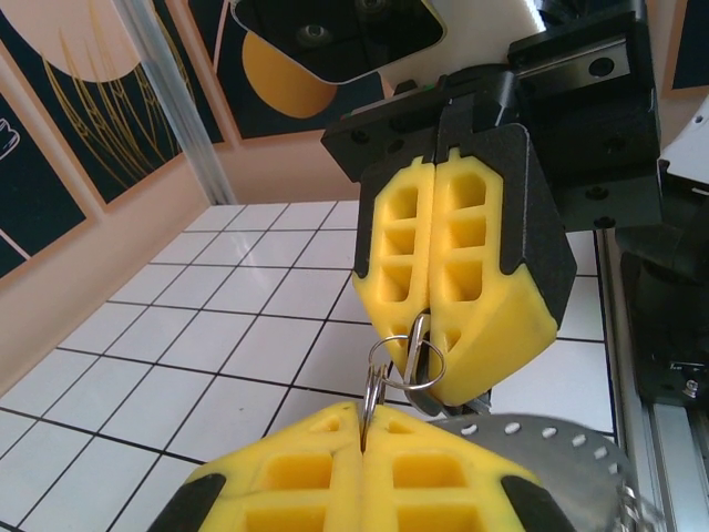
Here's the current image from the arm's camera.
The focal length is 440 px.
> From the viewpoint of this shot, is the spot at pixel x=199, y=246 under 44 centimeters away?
no
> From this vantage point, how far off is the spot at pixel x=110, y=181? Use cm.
Close to 73.8 centimeters.
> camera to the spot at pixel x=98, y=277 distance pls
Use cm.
About 72.0 centimeters from the camera.
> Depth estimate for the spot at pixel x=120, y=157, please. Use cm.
Its depth is about 75.3 centimeters.
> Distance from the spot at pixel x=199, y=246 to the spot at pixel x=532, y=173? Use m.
0.735 meters or so.
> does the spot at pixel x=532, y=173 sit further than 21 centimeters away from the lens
no
